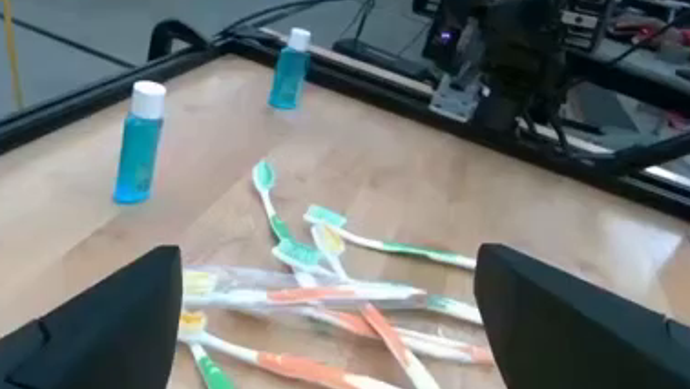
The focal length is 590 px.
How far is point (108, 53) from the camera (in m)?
3.14
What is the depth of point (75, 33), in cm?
327.4
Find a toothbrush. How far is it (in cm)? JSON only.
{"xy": [289, 366], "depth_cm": 33.0}
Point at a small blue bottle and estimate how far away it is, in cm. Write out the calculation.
Pixel: (146, 110)
Opposite edges: (130, 203), (150, 82)
Apparent size = √((150 − 130)² + (203 − 82)²) = 123 px
Real size ≈ 9.2 cm
Distance = focal length × real size ÷ apparent size = 590 × 9.2 ÷ 123 = 44.1 cm
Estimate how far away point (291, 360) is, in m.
0.33
